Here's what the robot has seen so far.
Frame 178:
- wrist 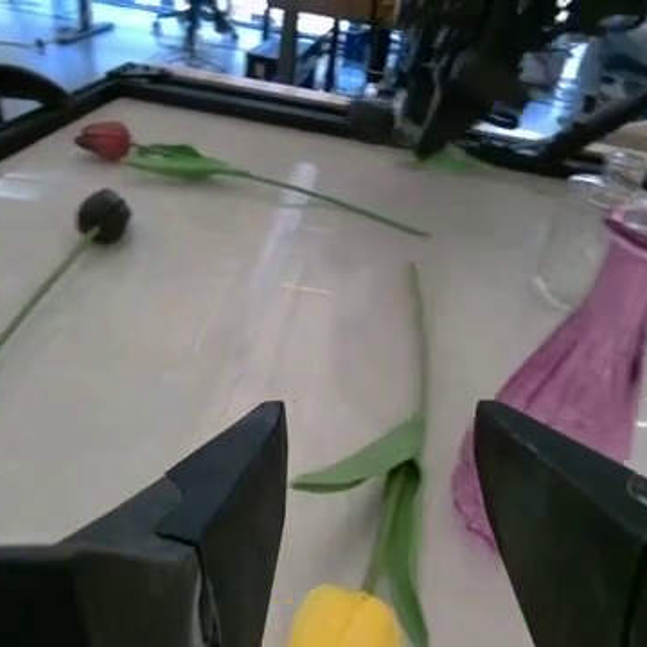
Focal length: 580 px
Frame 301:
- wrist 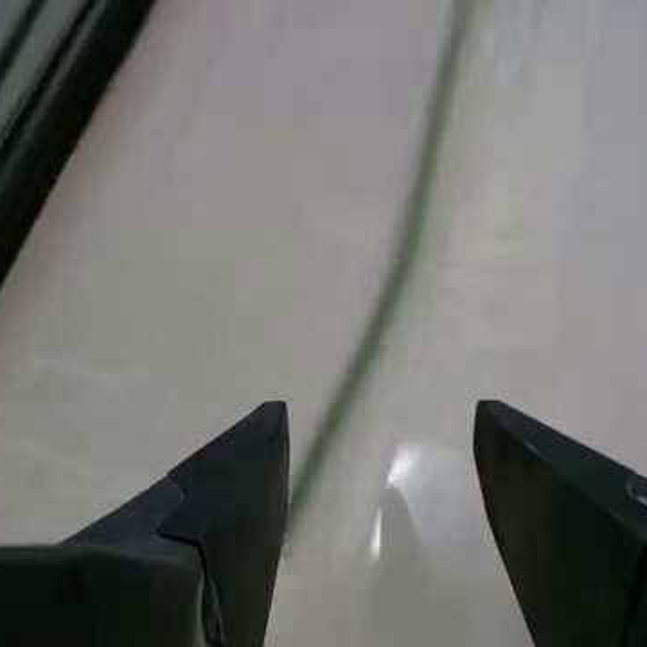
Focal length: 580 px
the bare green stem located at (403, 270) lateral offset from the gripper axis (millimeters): right by 16
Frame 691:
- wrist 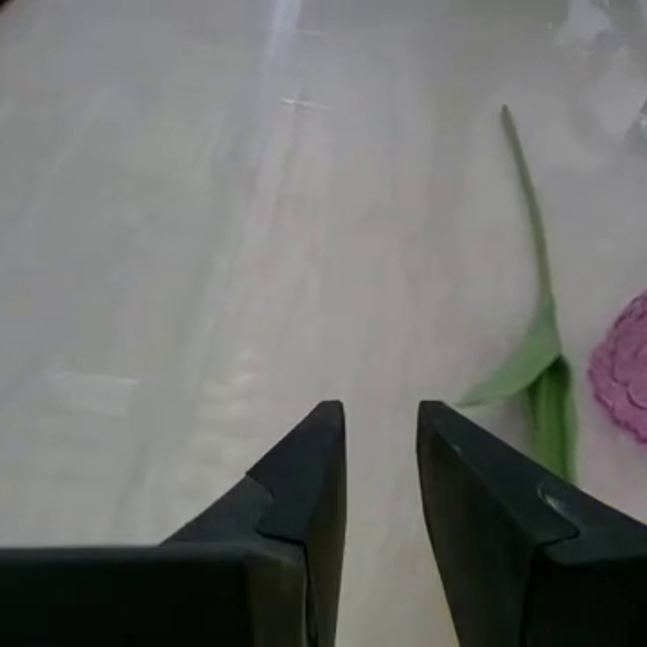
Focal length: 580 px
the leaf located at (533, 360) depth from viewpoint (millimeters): 240
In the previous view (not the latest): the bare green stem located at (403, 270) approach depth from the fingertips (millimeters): 99
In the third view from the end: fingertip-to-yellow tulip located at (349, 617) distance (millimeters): 113
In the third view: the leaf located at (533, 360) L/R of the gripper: right
